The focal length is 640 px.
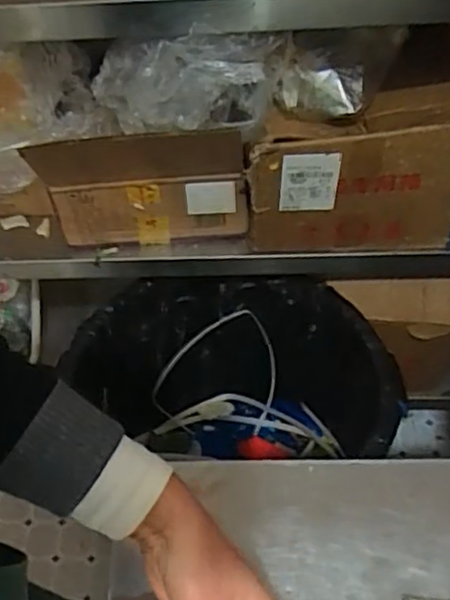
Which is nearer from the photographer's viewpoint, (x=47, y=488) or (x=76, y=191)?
(x=47, y=488)

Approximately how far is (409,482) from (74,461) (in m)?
0.33

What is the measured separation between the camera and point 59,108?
0.97 m

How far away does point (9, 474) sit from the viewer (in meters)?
0.44

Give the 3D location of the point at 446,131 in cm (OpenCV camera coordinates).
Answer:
(28.8, -22.1, 82.7)

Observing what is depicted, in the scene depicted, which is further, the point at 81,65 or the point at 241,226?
the point at 241,226

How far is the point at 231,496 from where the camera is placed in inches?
23.58

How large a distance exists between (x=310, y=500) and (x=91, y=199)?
566 millimetres

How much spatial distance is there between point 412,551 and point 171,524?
0.25 metres

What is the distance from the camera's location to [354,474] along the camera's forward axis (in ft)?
2.01

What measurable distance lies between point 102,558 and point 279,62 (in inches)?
24.90

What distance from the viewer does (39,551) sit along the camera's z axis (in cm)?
60.2

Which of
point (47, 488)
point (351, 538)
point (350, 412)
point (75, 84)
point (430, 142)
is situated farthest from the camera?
point (350, 412)

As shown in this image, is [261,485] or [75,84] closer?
[261,485]

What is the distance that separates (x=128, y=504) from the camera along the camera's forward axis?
1.437ft

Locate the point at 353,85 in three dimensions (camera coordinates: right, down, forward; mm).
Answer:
(168, -282, 822)

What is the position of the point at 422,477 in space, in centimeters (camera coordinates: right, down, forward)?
(18.0, 16.1, 60.5)

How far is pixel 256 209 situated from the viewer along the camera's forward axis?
92.6 centimetres

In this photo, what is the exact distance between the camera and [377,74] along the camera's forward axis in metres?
0.90

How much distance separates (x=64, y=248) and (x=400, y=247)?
1.761 feet

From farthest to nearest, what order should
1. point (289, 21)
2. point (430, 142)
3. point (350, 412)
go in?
point (350, 412) > point (430, 142) > point (289, 21)

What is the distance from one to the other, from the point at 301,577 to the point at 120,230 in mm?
614

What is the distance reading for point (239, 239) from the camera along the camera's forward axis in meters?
1.02
